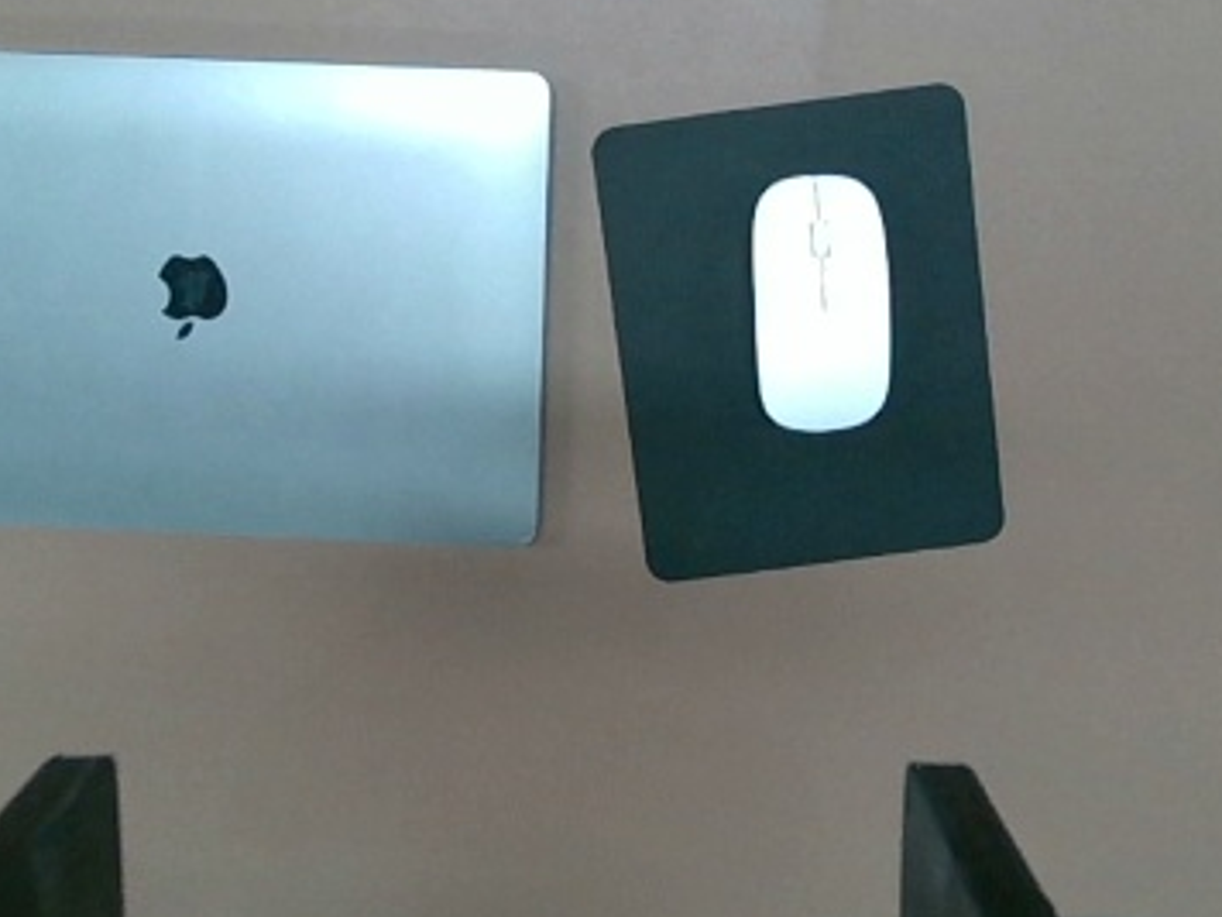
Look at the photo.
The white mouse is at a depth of 23.0 inches.
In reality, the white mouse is 2.3 inches wide.
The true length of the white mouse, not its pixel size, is 4.5 inches.
